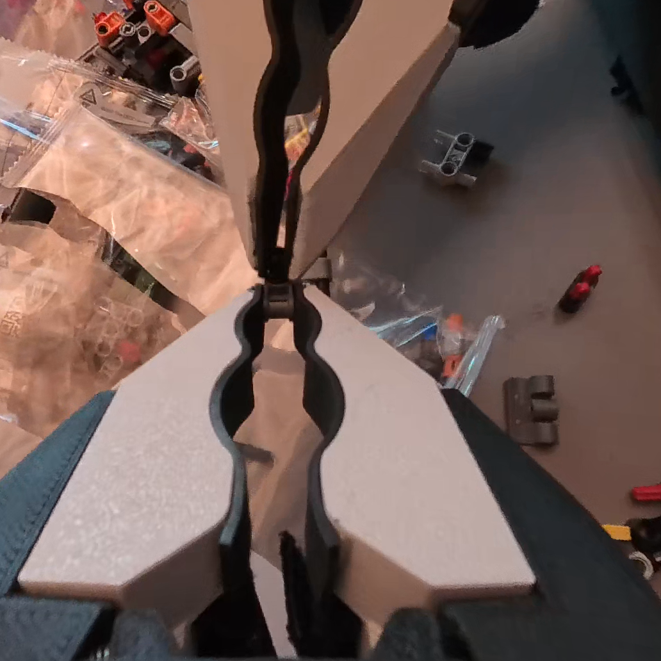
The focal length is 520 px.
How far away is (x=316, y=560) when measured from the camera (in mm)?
75

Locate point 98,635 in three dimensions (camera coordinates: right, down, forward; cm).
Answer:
(-2.7, 3.5, 5.6)

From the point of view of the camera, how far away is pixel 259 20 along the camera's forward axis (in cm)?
11.4

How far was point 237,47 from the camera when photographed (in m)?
0.12

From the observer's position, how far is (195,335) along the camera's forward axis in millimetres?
107

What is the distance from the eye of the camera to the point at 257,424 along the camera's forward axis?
19.8cm

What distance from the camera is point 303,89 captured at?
15.4 cm

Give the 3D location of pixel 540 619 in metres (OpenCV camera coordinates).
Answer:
(0.024, 0.033, 0.062)

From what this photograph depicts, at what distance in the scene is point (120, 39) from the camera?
0.765 ft

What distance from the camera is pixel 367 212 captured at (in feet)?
0.75

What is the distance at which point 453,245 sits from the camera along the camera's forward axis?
219 millimetres

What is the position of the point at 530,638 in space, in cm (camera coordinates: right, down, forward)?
(2.2, 3.4, 6.0)
